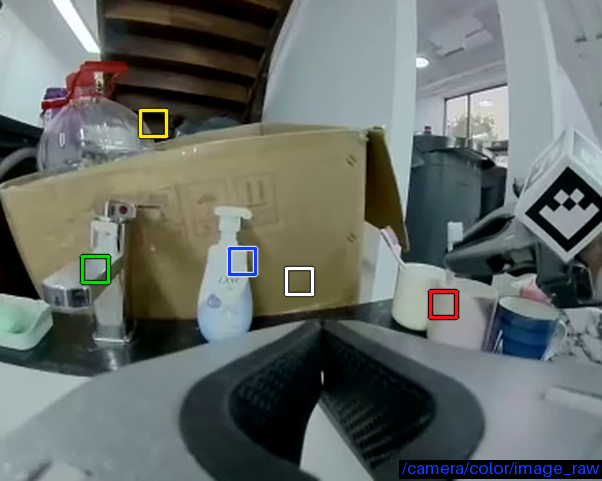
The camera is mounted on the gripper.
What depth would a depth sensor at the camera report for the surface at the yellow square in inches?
73 inches
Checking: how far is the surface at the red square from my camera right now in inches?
12 inches
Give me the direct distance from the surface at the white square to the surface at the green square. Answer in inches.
11 inches
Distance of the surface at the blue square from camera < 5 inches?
No
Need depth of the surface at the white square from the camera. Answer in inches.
16 inches
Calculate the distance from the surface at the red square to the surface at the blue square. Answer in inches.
10 inches
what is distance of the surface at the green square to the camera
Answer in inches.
8 inches
